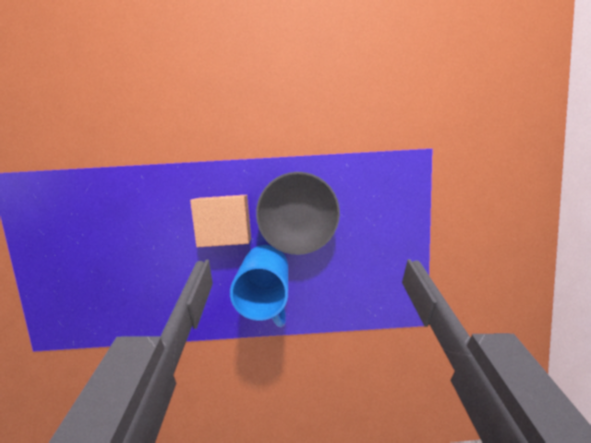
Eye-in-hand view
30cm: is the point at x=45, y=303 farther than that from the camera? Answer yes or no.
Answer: yes
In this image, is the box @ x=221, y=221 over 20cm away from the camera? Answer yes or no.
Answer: yes
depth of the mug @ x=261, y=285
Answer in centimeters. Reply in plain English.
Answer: Depth: 46.1cm.
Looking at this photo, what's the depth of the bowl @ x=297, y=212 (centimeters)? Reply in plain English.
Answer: 44.1cm.
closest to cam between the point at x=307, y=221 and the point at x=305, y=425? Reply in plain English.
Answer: Looks like the point at x=307, y=221.
